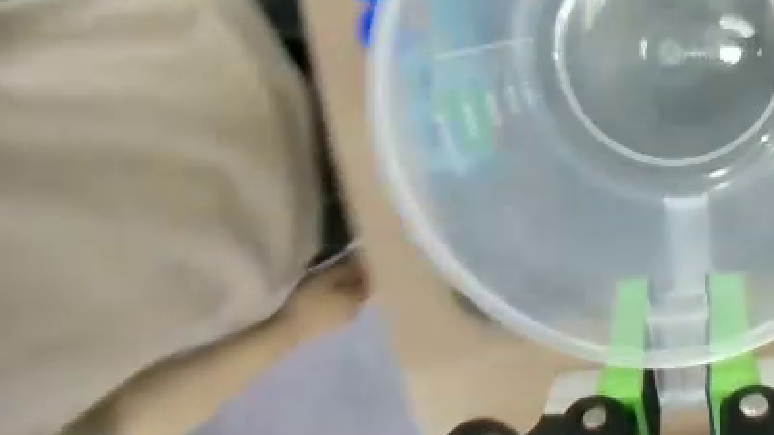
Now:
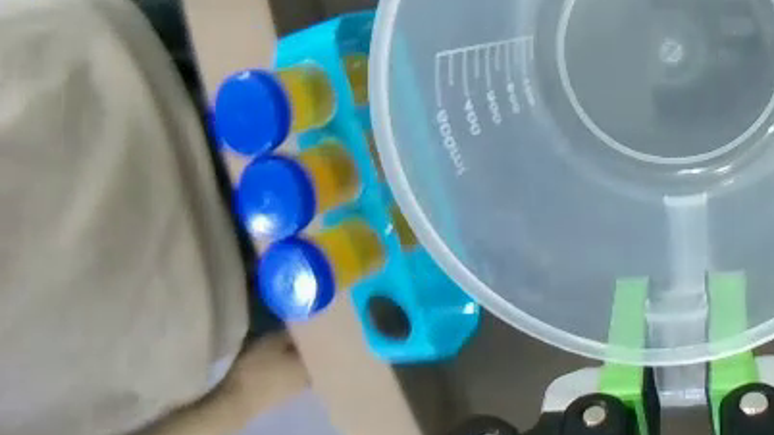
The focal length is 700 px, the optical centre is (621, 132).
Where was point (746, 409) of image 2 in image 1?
on the gripper
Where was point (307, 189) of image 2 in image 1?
hidden
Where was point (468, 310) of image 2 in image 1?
hidden
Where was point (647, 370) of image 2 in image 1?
on the gripper
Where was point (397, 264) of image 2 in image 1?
hidden
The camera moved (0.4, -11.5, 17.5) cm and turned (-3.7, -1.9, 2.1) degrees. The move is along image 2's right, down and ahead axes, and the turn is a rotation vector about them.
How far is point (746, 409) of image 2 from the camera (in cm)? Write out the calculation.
Match in image 1: it moves with the camera, so can't triangulate
Depth ≈ 10.4 cm
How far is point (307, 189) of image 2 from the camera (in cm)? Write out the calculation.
Match in image 1: hidden, so can't triangulate
Depth ≈ 25.8 cm
